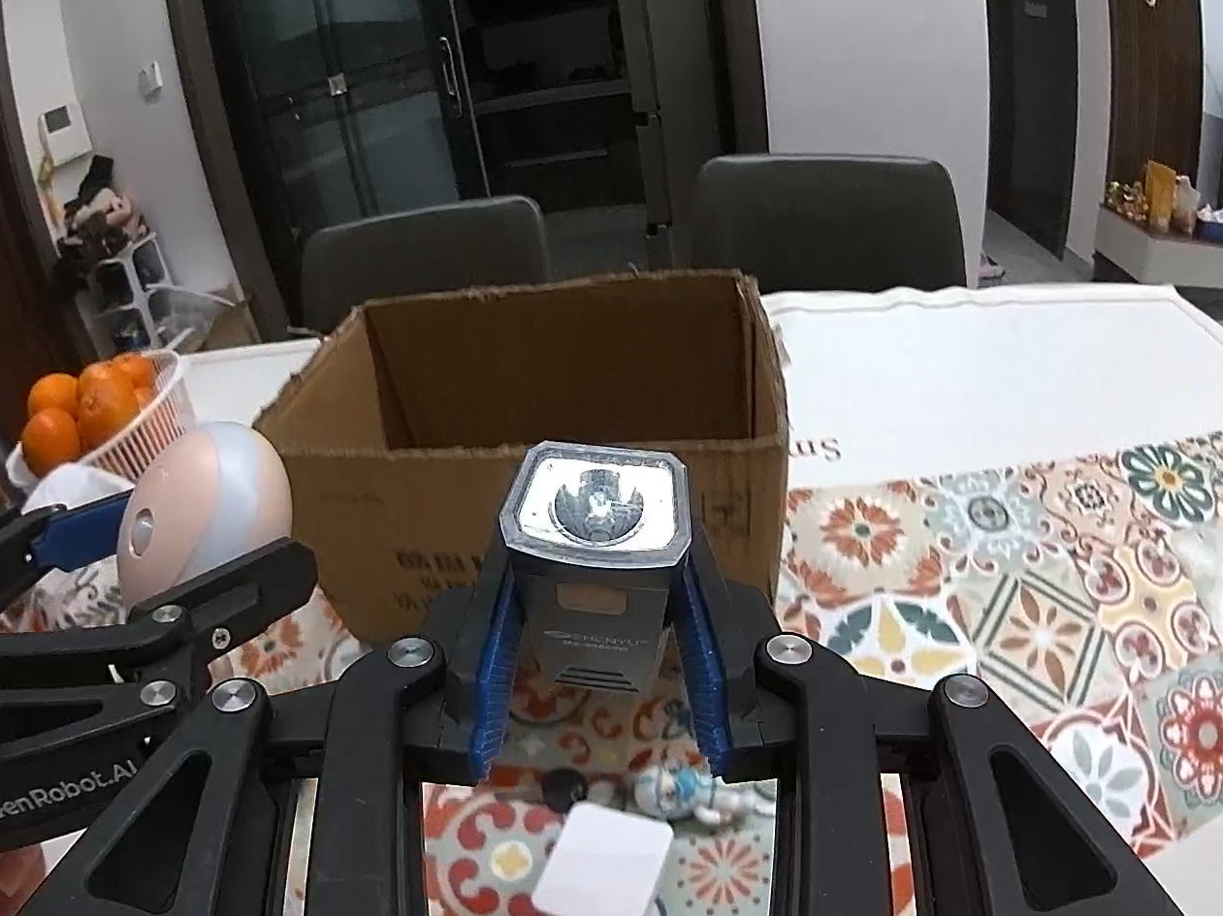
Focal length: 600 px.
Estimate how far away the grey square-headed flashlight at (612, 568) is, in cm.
8.8
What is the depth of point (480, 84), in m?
3.057
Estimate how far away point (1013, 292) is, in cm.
54.5
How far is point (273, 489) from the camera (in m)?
0.136
